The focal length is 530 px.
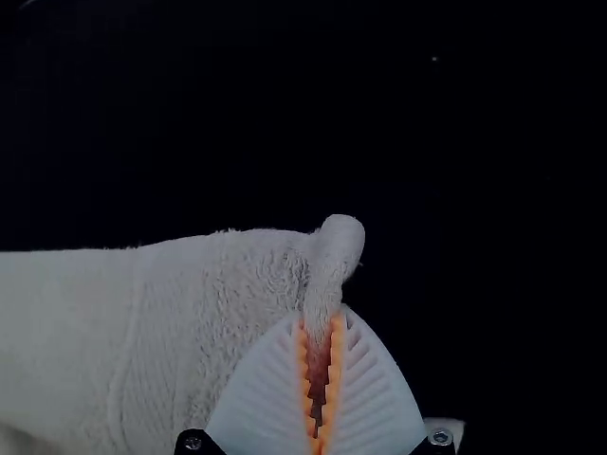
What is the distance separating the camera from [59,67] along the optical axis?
436mm

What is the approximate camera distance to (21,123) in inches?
16.02

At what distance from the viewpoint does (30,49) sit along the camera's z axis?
1.667 ft

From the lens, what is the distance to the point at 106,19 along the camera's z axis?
17.94 inches

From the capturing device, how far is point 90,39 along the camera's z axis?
44.3cm

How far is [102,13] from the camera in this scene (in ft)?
1.541

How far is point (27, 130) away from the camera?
0.395m

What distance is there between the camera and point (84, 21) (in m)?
0.479

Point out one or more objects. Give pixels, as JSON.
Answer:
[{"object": "towel", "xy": [219, 314]}]
